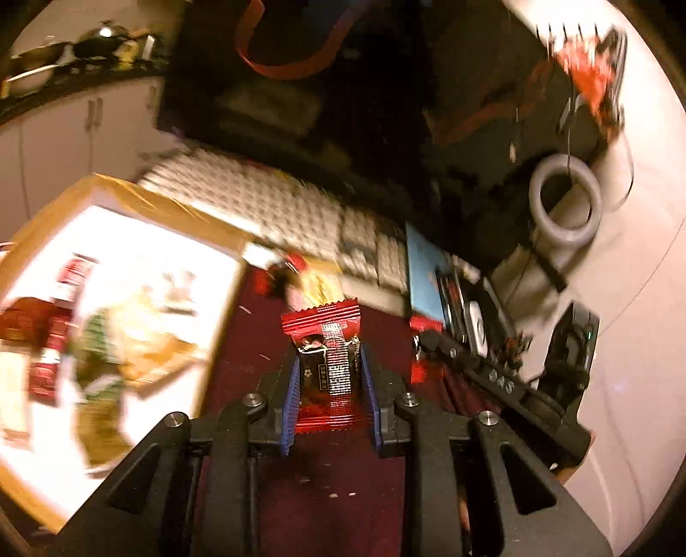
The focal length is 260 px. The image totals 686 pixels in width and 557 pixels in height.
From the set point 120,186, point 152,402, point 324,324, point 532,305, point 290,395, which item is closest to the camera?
point 290,395

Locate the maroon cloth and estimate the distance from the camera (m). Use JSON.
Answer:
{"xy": [343, 493], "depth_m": 0.167}

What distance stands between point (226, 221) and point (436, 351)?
25.7 centimetres

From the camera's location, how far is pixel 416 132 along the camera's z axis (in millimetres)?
333

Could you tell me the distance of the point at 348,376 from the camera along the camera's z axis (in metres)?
0.114

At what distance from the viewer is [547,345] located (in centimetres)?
33.7

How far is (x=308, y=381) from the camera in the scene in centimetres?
11.4

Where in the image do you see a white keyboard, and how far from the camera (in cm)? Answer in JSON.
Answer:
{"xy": [266, 202], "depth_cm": 35.0}

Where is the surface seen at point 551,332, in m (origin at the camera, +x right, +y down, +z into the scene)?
(0.387, 0.089, 0.338)

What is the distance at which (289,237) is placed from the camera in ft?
1.093

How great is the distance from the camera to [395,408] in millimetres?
75

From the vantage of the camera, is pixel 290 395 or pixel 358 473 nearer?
pixel 290 395

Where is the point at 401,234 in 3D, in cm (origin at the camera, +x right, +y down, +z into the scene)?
(12.9, -8.5, 46.3)

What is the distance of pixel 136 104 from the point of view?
2.571 feet

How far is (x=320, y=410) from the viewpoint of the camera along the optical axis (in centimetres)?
11.0

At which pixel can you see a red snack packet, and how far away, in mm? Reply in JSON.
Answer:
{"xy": [328, 364], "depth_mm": 116}

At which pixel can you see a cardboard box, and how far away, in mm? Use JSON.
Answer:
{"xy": [142, 202], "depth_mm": 248}

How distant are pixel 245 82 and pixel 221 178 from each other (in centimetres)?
15.2

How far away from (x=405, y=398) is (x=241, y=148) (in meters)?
0.418

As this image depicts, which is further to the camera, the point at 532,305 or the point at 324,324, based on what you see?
the point at 532,305

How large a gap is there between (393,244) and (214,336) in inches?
12.64
